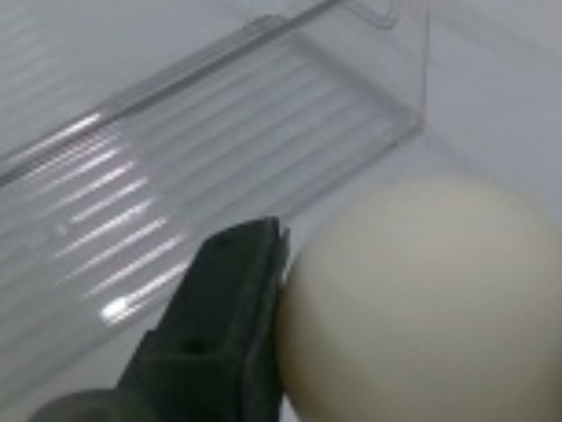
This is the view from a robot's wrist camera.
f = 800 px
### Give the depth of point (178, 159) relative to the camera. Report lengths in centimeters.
Close to 28.8 cm.

